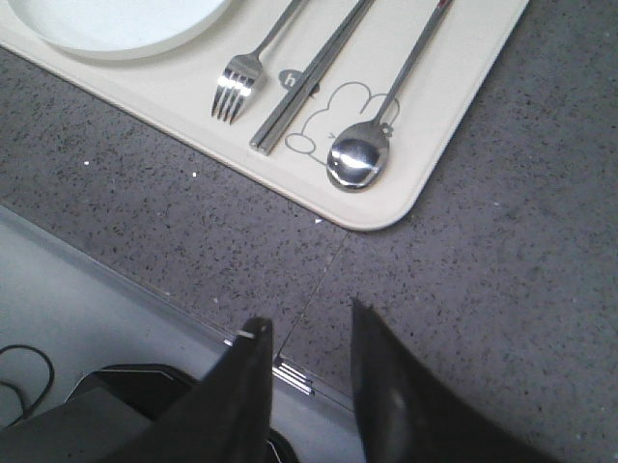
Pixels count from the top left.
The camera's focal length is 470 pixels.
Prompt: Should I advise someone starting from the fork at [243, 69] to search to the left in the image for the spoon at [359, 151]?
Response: No

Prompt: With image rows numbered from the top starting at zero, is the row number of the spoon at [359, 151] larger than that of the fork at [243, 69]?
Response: Yes

